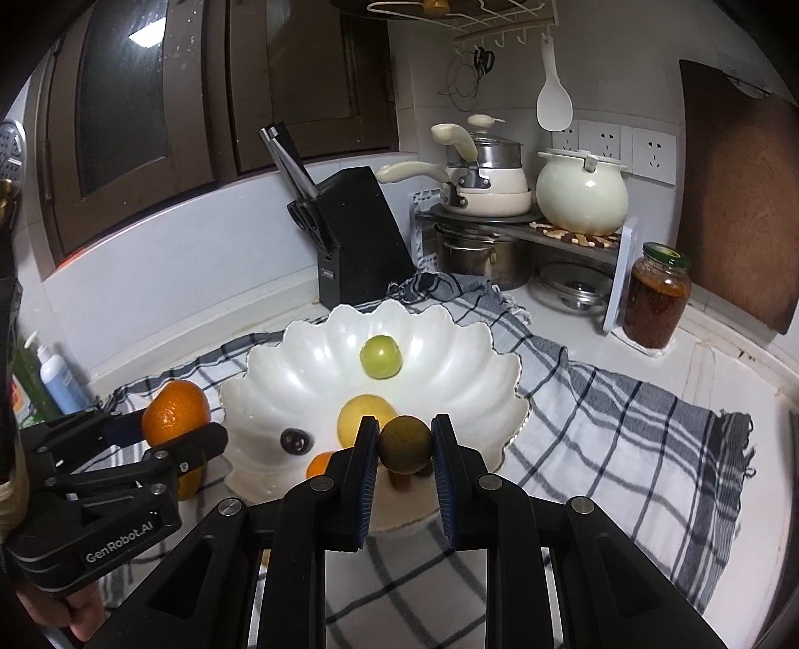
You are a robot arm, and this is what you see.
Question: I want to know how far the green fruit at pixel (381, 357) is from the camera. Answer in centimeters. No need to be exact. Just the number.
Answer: 33

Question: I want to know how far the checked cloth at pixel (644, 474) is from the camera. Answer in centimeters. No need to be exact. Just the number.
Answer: 21

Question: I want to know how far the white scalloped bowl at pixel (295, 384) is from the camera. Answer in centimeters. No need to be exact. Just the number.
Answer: 34

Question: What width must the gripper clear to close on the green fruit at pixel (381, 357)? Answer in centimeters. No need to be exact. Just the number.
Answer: 5

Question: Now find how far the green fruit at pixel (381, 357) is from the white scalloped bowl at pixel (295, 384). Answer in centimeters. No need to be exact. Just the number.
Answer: 11

